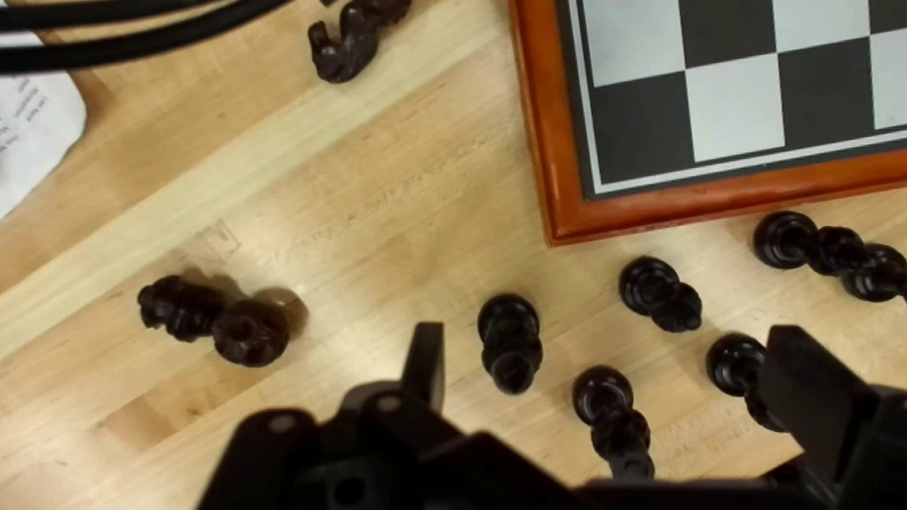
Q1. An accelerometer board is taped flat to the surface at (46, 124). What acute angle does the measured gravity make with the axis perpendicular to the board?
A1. 6 deg

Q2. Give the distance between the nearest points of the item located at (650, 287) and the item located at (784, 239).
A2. 4.0 cm

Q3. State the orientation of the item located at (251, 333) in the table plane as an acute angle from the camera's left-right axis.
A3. 18 deg

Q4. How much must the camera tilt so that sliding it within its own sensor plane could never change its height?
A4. 10 deg

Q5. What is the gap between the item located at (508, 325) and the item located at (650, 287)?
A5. 4.1 cm

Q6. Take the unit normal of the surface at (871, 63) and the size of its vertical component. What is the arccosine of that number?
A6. 1 deg

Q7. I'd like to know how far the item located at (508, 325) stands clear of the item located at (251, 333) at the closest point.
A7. 9.0 cm

